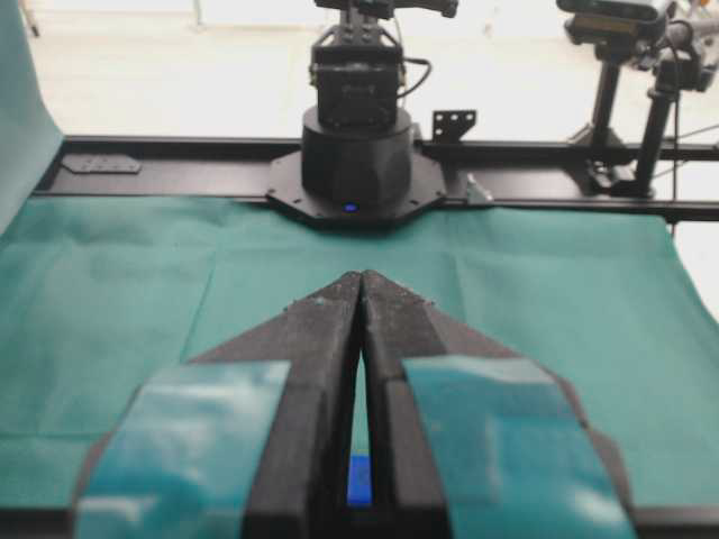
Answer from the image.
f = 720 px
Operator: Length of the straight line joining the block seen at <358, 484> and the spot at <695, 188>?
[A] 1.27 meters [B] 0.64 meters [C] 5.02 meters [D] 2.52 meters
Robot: B
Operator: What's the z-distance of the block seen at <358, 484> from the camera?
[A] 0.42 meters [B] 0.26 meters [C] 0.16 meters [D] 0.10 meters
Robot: A
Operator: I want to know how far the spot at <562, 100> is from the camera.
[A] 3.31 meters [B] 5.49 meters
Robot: A
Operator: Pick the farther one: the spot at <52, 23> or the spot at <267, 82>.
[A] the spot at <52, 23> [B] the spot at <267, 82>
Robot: A
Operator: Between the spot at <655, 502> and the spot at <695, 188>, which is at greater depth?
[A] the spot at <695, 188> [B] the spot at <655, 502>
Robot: A
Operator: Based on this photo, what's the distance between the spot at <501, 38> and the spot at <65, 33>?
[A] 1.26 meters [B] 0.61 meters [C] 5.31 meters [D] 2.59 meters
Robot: D
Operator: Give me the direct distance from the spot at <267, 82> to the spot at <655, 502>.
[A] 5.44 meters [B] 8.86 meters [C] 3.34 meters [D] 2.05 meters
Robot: C
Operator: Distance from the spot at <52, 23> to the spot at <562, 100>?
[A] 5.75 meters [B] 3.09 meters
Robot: B
